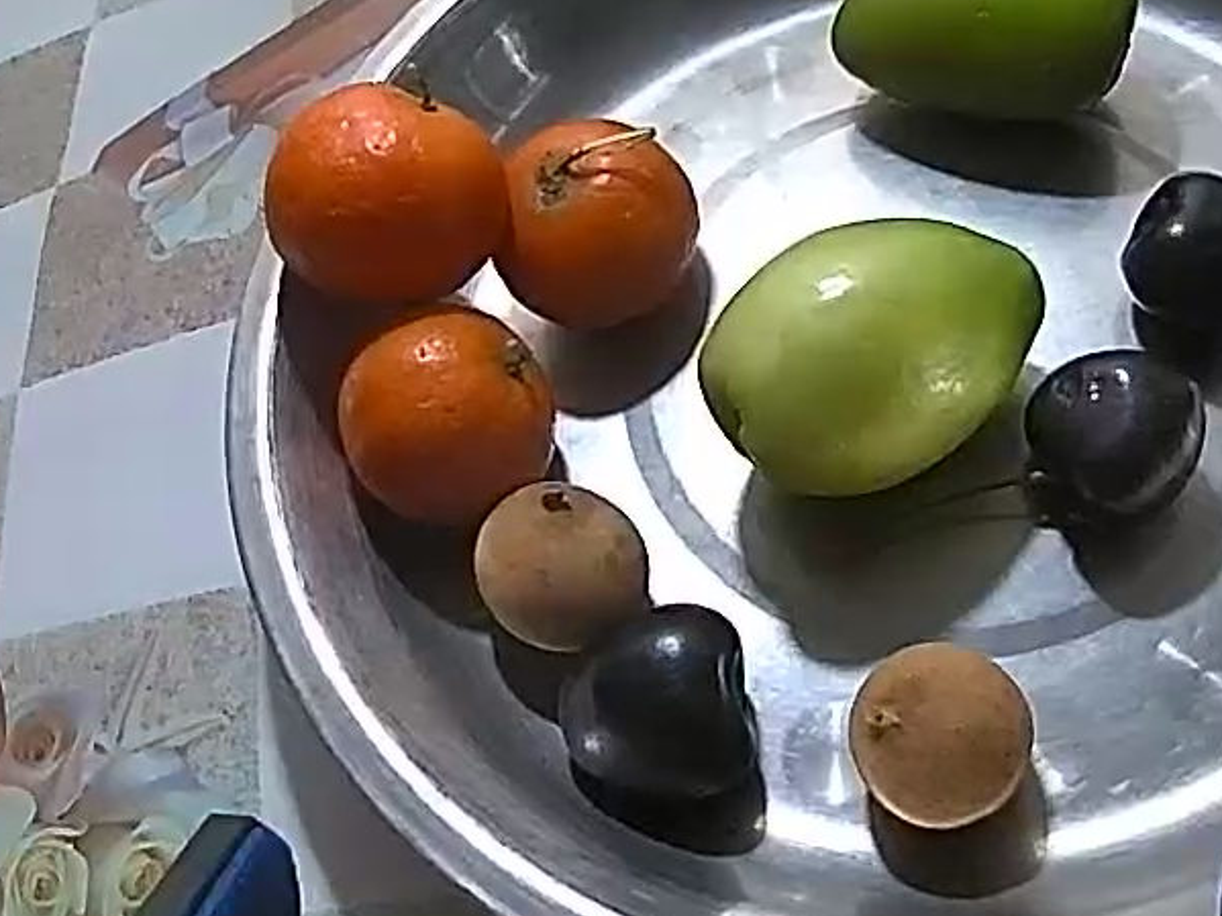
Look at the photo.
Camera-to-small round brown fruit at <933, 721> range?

Looks like 163mm.

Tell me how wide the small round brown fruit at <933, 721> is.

The small round brown fruit at <933, 721>: about 24mm.

